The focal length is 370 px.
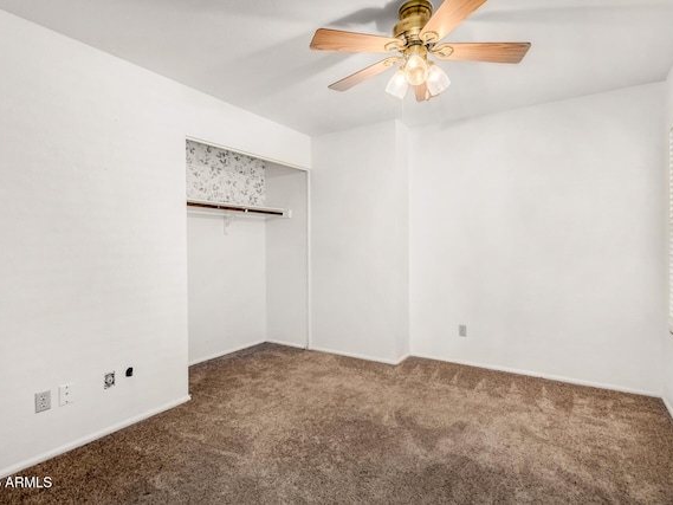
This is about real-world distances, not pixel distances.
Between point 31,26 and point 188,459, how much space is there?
8.53 ft

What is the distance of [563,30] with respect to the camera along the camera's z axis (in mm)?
2142

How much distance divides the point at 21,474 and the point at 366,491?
72.6 inches

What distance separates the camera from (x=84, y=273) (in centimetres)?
237

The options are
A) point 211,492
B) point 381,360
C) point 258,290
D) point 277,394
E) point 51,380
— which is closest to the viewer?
point 211,492

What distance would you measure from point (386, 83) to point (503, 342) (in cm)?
253

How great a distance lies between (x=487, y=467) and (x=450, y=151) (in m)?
2.81

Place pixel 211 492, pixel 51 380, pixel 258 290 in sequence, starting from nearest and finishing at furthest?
1. pixel 211 492
2. pixel 51 380
3. pixel 258 290

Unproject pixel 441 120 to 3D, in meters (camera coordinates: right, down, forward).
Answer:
(1.06, -1.33, 3.73)

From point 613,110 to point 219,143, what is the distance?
128 inches

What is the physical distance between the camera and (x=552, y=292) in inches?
127

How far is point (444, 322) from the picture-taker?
12.5 feet

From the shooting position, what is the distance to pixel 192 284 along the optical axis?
3.94 metres

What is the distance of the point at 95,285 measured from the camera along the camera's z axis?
7.95 feet

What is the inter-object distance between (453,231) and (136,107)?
2904 millimetres

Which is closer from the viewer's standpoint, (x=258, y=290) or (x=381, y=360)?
(x=381, y=360)

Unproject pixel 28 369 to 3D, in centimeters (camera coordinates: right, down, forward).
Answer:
(-171, 65, 213)

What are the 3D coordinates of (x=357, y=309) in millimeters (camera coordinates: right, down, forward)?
(229, 602, 3958)

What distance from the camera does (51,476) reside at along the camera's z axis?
2.03 metres

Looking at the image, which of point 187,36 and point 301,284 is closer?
point 187,36

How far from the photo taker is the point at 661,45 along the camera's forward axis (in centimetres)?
229

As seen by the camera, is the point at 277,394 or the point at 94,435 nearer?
the point at 94,435

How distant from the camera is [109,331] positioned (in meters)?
2.50
